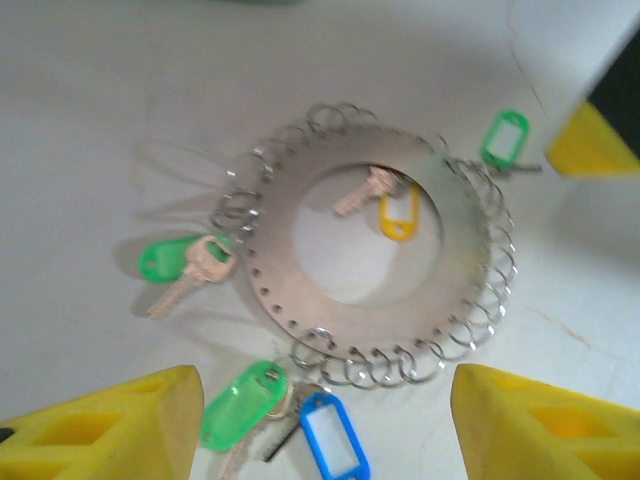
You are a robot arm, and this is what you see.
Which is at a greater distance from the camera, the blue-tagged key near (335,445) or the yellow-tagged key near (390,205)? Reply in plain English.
Of the blue-tagged key near (335,445) and the yellow-tagged key near (390,205), the more remote from the camera is the yellow-tagged key.
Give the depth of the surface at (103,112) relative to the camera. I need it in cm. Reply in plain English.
The surface at (103,112) appears at a camera distance of 24.1cm.
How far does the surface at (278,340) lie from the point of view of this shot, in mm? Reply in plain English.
From the viewpoint of this photo, the surface at (278,340) is 202mm away.
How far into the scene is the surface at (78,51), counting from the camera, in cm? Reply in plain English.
Relative to the camera, the surface at (78,51) sits at a depth of 25.6cm.
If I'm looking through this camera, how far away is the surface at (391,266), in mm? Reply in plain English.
In this image, the depth of the surface at (391,266) is roughly 220mm.
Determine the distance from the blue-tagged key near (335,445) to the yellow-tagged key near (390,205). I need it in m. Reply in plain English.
The blue-tagged key near (335,445) and the yellow-tagged key near (390,205) are 0.131m apart.
